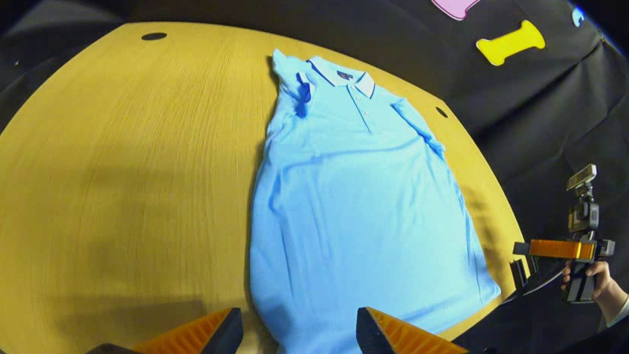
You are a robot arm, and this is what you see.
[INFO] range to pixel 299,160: 0.28m
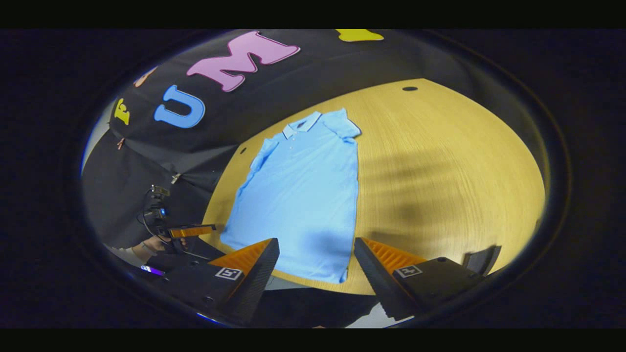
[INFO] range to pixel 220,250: 0.40m
